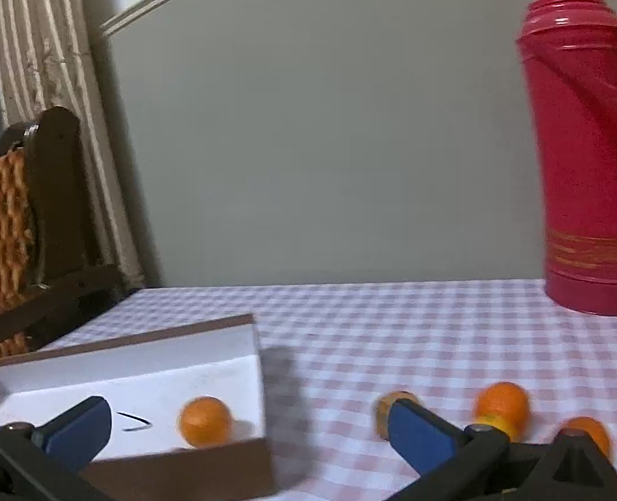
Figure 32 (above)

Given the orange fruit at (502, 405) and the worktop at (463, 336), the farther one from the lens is the worktop.
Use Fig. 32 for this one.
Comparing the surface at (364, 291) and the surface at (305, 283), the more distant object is the surface at (305, 283).
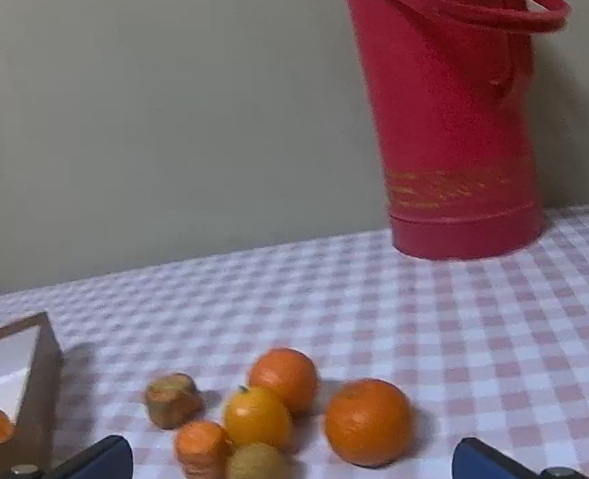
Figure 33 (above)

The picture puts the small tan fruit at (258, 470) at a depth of 7.8in.
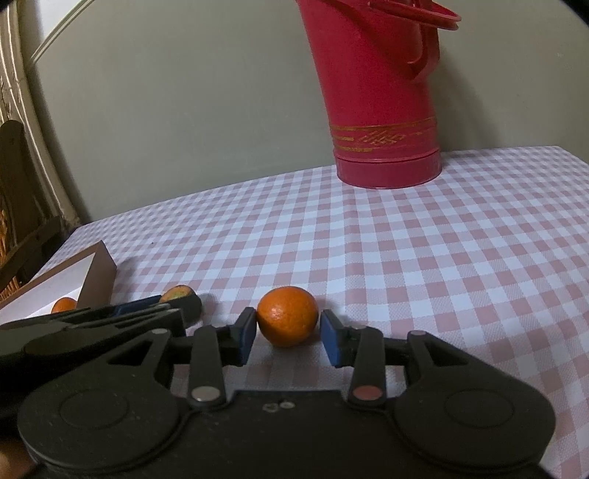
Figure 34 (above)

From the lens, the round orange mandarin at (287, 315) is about 5.3in away.
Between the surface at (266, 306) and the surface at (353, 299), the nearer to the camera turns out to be the surface at (266, 306).
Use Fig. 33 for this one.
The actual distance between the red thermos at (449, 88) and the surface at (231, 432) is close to 12.1in.
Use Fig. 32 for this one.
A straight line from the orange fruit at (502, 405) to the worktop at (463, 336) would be 6.6in long.
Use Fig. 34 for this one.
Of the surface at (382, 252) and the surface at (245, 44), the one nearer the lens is the surface at (382, 252).
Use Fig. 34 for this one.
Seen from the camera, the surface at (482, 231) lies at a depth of 7.9in.
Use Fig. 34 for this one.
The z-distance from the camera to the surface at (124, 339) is 3.8in.
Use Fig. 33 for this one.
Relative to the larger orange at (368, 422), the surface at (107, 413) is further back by 4.0in.
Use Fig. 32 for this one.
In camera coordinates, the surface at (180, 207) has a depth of 29.7in.
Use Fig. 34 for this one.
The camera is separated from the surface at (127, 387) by 2.0in.
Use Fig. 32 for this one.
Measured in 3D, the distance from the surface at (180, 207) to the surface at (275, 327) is 14.4in.
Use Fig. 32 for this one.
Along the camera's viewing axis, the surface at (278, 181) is 25.9in out.
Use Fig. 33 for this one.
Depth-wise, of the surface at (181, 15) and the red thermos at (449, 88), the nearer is the red thermos at (449, 88).
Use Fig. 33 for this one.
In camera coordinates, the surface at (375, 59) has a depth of 16.2in.
